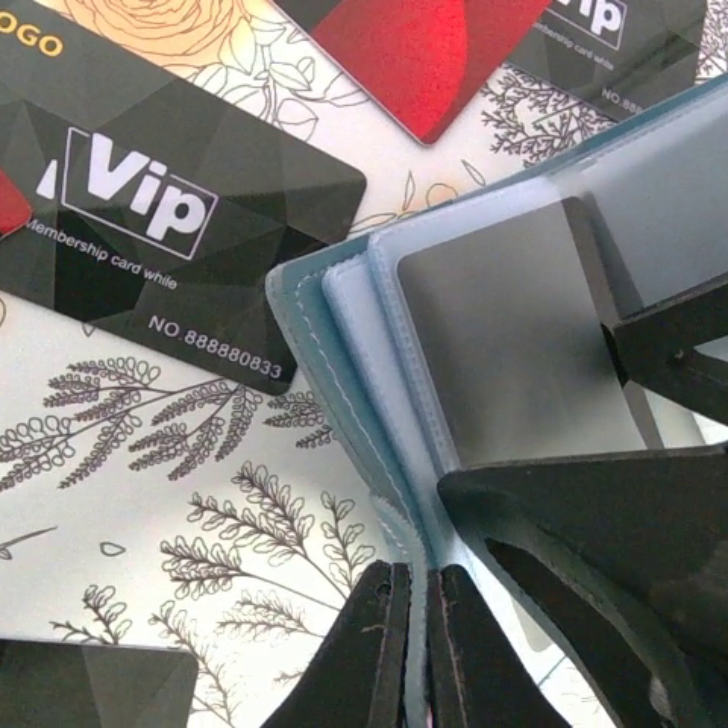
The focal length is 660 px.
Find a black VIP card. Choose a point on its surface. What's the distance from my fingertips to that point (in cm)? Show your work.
Where the fingertips would meet: at (418, 599), depth ≈ 9.5 cm
Black VIP card: at (182, 196), depth ≈ 13.1 cm
Forward = object depth - fingertip depth = 13.1 - 9.5 = 3.6 cm
Right of the fingertips ≈ -4.7 cm
Down from the fingertips ≈ -6.8 cm
Distance = sqrt(forward^2 + right^2 + down^2) = sqrt(3.6^2 + (-4.7)^2 + (-6.8)^2) = 9.0 cm
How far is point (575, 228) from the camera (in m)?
0.147
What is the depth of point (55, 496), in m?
0.118
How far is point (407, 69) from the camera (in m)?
0.154
